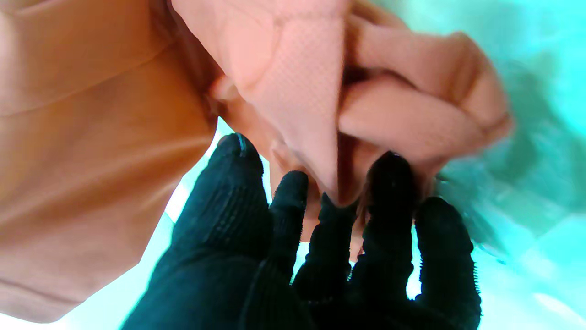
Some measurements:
Would you say the point at (299, 178) or the point at (418, 43) is farther from the camera? Tell me briefly. That would be the point at (299, 178).
Depth reading at the point at (358, 105), in centimeters? Tell me briefly. Looks like 7.6 centimeters.
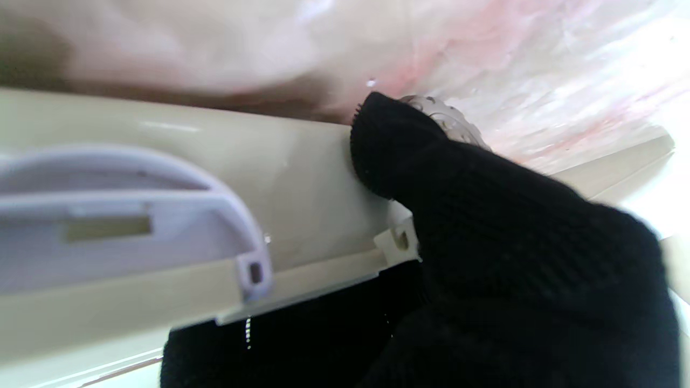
Would you say the suitcase wall at (291, 172) or the point at (178, 29) is farther from the camera? Tell me briefly. That would be the suitcase wall at (291, 172).
Depth reading at the point at (221, 15), in centimeters? Tell me briefly. Looks like 7.3 centimeters.
